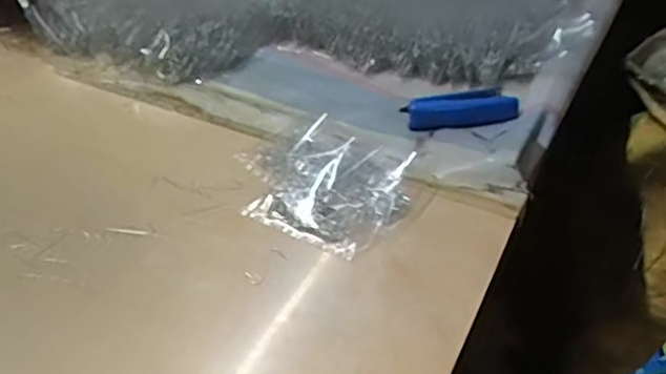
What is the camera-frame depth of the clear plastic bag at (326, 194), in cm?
51.2
